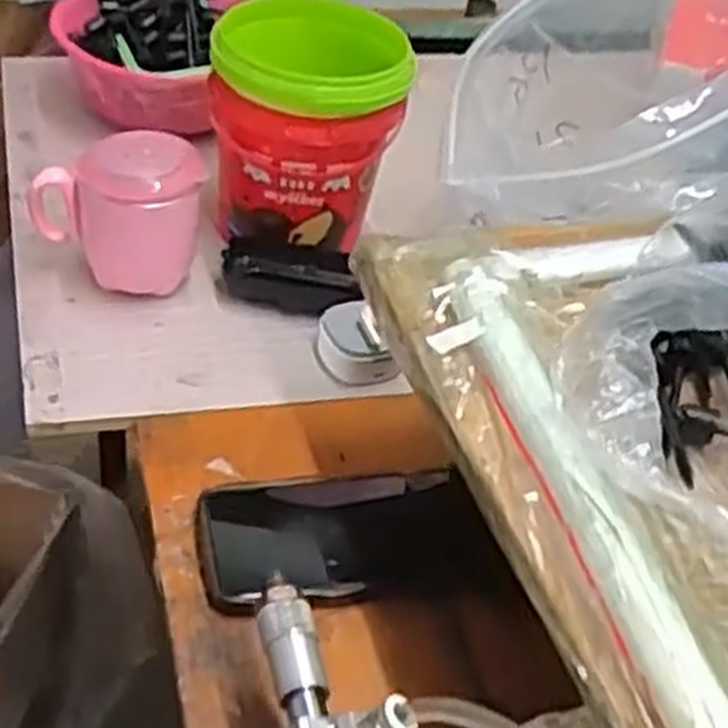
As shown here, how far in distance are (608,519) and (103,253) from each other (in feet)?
1.33

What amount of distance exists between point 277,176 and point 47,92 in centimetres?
31.2

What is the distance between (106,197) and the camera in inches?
24.93

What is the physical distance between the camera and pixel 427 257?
52.1cm

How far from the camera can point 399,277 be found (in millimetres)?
516

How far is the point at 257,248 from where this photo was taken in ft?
2.37

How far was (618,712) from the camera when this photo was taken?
0.34 m

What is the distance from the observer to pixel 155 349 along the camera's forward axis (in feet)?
2.15

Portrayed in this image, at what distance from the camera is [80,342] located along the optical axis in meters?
0.65

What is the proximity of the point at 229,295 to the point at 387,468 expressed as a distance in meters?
0.19

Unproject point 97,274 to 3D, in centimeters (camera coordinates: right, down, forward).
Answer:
(-18.2, -6.1, 68.1)

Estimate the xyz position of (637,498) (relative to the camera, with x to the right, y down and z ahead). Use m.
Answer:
(0.103, 0.051, 0.398)

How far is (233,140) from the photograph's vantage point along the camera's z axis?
2.231 feet

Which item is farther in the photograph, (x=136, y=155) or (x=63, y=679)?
(x=63, y=679)

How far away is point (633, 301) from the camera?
0.45 m

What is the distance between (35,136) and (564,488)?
2.006 feet

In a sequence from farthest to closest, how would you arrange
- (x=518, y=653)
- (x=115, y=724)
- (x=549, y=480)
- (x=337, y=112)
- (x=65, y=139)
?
1. (x=115, y=724)
2. (x=65, y=139)
3. (x=337, y=112)
4. (x=518, y=653)
5. (x=549, y=480)

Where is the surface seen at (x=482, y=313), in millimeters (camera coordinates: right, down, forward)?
(54, -23, 480)

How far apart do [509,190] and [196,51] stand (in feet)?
1.06

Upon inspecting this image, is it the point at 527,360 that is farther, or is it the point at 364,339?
the point at 364,339

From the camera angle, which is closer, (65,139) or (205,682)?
(205,682)

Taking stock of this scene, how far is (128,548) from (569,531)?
0.62 meters

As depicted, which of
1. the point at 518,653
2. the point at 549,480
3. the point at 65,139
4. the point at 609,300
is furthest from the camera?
the point at 65,139
